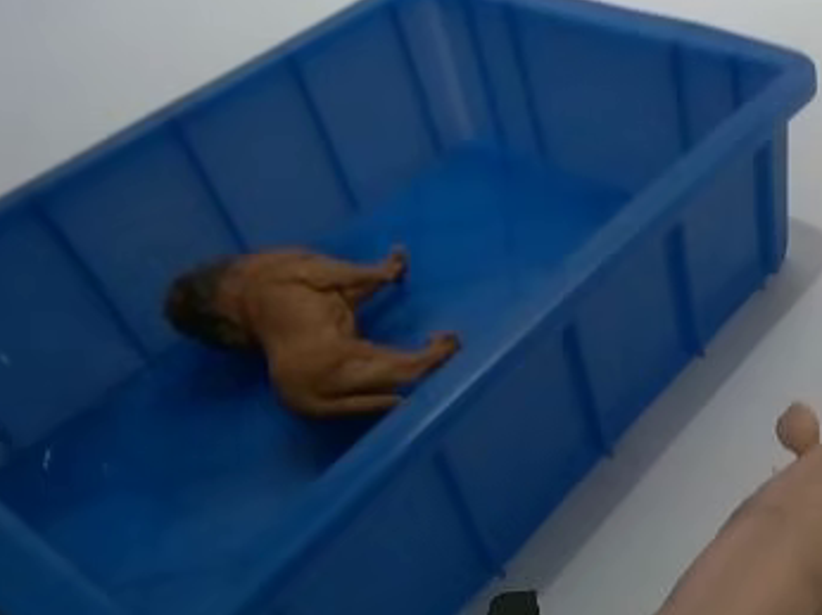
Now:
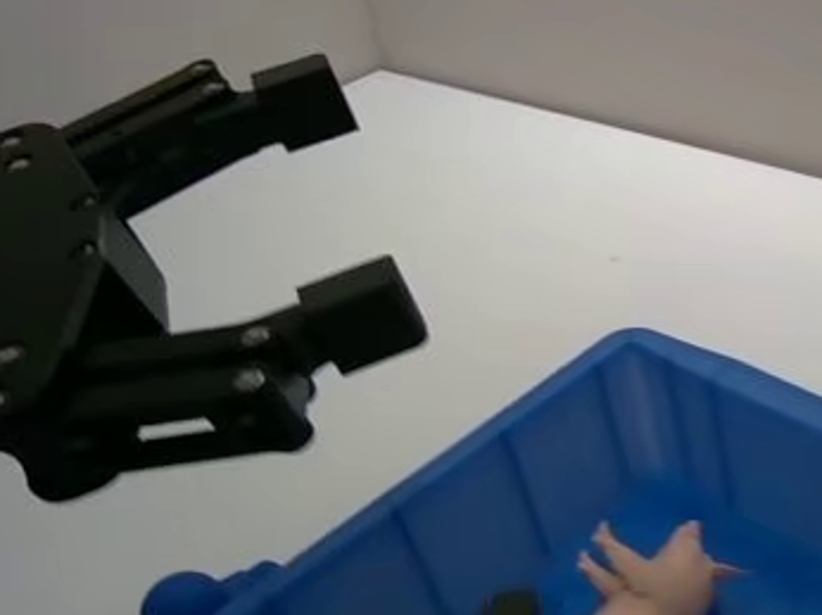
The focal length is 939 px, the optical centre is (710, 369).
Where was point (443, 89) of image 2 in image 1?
out of view
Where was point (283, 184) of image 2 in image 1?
out of view
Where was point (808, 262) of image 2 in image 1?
out of view
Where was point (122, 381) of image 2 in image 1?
out of view
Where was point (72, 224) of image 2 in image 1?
out of view
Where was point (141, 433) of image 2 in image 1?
out of view
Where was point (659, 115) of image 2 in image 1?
out of view
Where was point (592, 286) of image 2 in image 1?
hidden
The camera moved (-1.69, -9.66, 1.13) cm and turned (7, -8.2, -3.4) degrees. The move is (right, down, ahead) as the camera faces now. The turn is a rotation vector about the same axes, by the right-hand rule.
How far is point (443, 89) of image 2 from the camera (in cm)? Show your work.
In image 1: out of view, so can't triangulate
Estimated depth ≈ 81.9 cm
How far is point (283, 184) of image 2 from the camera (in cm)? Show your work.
In image 1: out of view, so can't triangulate
Estimated depth ≈ 70.0 cm
